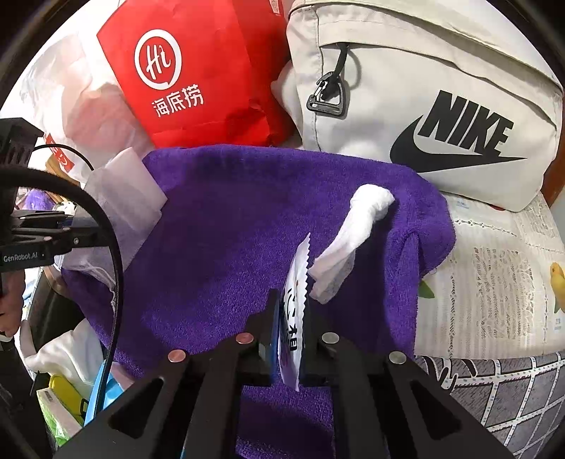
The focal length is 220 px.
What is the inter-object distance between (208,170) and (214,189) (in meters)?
0.03

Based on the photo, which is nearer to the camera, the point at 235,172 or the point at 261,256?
the point at 261,256

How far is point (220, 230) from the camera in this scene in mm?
182

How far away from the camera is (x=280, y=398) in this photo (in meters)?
0.10

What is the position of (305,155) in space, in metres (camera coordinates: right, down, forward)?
(0.015, -0.071, 0.175)

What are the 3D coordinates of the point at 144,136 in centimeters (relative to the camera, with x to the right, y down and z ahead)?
(-25.1, -18.1, 28.6)

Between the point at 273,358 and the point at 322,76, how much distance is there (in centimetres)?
19.0

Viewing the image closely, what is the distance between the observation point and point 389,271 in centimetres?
11.2

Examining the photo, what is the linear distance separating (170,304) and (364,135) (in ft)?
0.67

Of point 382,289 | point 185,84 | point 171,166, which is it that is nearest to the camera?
point 382,289

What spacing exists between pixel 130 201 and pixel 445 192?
1.014 feet

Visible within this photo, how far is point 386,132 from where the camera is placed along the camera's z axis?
139 mm

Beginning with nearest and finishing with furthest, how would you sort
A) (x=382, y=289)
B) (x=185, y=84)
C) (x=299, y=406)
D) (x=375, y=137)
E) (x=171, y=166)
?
(x=299, y=406), (x=382, y=289), (x=375, y=137), (x=185, y=84), (x=171, y=166)

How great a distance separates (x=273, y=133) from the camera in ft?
0.72

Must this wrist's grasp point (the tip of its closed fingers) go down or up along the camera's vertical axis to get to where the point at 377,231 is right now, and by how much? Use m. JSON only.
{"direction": "up", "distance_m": 0.042}

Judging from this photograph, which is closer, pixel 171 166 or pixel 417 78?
pixel 417 78

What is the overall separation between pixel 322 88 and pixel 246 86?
0.08 metres

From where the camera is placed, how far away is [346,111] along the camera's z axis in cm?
14.2

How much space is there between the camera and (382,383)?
60mm

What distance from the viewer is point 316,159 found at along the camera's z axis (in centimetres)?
17.2

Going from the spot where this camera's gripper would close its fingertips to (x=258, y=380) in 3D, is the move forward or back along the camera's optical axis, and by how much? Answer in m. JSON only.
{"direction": "back", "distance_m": 0.063}

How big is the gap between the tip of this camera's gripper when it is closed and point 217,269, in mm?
65

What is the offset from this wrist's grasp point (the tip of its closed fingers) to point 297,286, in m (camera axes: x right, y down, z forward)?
(0.004, -0.014, -0.027)

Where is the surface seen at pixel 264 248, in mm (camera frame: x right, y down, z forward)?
(-18, 7, 164)

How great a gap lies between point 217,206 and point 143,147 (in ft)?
0.80

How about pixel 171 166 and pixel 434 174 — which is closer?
pixel 434 174

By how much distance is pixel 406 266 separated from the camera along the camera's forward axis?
0.11 meters
